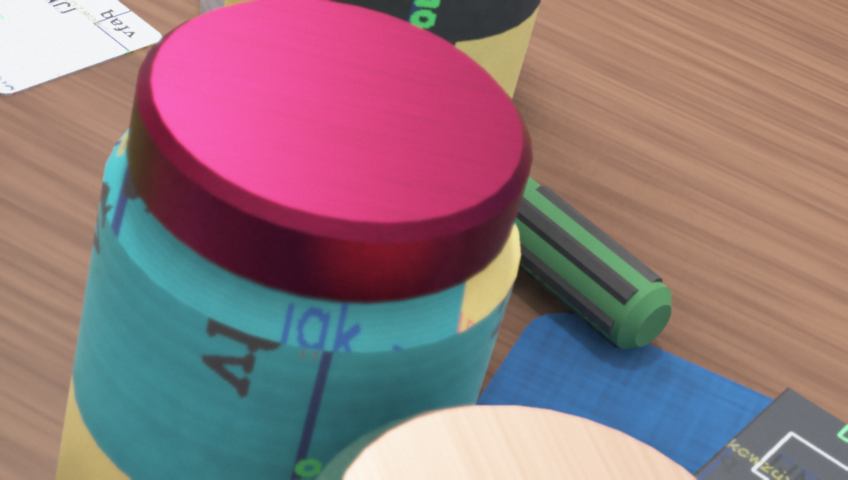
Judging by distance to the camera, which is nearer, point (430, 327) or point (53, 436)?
point (430, 327)

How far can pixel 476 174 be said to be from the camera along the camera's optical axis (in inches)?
12.14

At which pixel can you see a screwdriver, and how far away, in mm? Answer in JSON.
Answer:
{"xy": [589, 271], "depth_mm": 501}

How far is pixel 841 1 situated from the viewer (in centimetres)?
66.8

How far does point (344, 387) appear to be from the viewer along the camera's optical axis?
0.31m

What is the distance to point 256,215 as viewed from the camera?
0.961 ft

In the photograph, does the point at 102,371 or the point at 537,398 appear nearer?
the point at 102,371

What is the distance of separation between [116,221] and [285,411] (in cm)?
3.7

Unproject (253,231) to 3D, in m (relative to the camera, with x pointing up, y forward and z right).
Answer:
(0.001, 0.295, -0.023)

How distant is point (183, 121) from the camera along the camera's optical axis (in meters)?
0.30

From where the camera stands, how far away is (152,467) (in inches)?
12.71

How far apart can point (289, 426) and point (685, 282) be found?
9.49 inches

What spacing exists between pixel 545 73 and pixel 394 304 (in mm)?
300

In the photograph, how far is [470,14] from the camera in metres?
0.42

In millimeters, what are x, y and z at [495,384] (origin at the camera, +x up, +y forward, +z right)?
(-33, 487, 16)

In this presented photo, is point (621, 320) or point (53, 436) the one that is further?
point (621, 320)

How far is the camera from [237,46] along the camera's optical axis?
321 millimetres

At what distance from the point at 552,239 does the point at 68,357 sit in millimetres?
118
